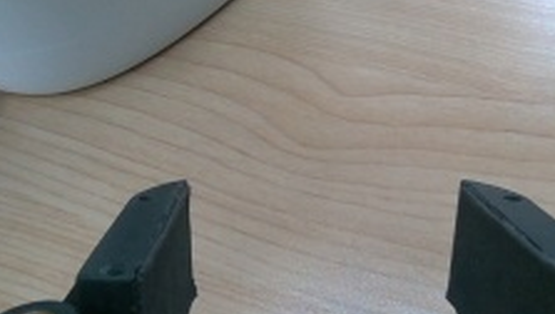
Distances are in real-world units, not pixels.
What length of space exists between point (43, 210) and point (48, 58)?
0.050 m

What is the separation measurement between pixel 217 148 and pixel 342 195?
4.3 centimetres

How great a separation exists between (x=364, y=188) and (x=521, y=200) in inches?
2.61

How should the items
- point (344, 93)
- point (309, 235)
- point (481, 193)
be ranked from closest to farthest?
point (481, 193), point (309, 235), point (344, 93)

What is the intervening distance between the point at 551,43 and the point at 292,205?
105mm

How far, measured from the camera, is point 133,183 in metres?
0.165

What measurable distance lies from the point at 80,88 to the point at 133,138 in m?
0.033

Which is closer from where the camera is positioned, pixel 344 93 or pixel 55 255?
pixel 55 255

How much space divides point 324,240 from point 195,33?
105 mm

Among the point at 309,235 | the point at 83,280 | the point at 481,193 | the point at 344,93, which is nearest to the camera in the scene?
the point at 83,280

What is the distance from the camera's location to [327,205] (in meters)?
0.151

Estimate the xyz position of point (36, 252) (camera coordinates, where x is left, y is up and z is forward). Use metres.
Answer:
(0.069, -0.027, 0.152)

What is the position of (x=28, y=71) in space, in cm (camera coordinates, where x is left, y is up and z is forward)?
(8.3, 2.8, 18.1)

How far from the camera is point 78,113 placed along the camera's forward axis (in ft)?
0.620

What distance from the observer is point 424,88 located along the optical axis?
0.579ft

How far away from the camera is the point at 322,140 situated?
16.7cm

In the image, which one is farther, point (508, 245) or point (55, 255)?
point (55, 255)

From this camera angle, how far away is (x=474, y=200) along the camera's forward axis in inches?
3.61

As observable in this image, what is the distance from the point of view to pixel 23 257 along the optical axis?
152mm

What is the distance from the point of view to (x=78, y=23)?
173 mm

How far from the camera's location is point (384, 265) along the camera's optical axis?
0.137 m

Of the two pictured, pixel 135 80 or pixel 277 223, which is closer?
pixel 277 223

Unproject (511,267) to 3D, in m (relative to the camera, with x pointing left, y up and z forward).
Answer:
(-0.035, -0.017, 0.080)
